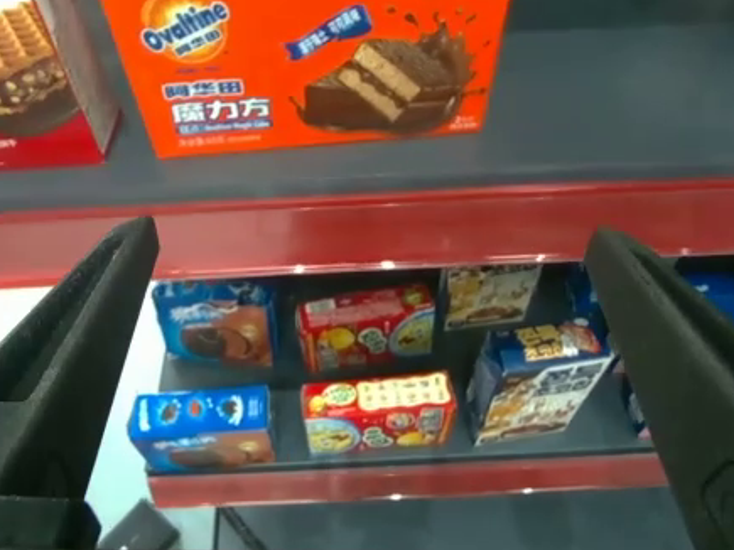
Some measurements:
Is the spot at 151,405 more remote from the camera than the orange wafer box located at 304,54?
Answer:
yes
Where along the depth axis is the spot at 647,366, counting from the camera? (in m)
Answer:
0.105 metres
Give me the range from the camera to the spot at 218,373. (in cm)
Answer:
69.6 centimetres
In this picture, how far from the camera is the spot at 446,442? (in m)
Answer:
0.640 metres
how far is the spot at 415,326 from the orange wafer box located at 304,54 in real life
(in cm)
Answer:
45.1 centimetres
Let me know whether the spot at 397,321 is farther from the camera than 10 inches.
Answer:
yes
